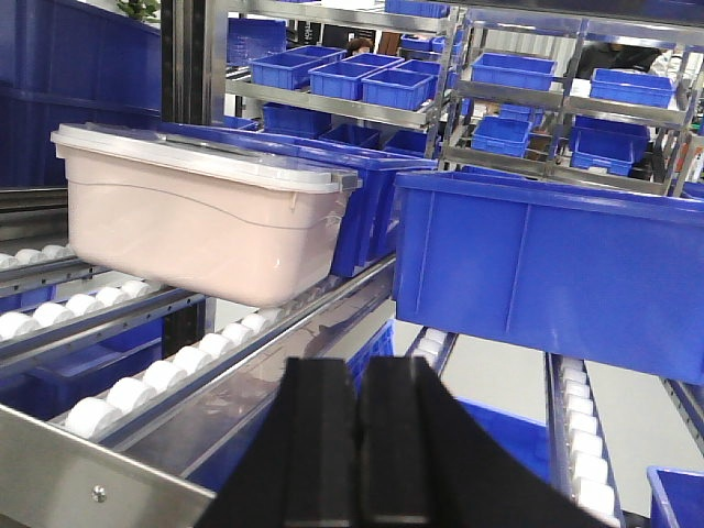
Depth of the white bin at pixel (204, 226) from the viewer, in mm?
Answer: ~553 mm
Say which is more distant from the camera: point (28, 177) or point (125, 178).
Answer: Point (28, 177)
Point (649, 303) — depth, in mm?
Answer: ~543 mm
